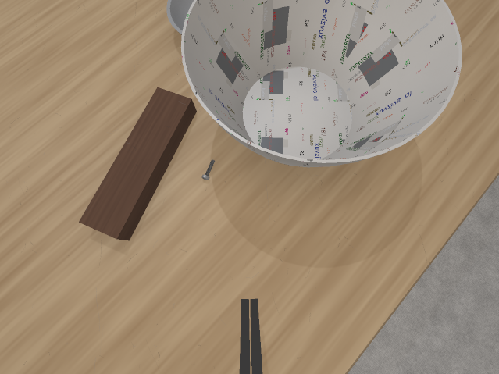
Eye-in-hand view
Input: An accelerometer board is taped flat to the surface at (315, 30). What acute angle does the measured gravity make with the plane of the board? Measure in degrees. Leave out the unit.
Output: 22
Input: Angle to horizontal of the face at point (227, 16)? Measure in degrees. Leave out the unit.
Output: 71
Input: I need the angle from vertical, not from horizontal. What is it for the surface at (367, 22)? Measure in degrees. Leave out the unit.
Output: 21
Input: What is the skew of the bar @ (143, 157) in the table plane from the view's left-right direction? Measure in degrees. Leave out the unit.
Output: 68
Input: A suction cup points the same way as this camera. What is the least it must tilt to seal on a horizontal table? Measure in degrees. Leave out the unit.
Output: 16
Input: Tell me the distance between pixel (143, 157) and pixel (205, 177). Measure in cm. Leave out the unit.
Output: 4.7
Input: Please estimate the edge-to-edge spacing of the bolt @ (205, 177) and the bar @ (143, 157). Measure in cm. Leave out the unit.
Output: 3.0
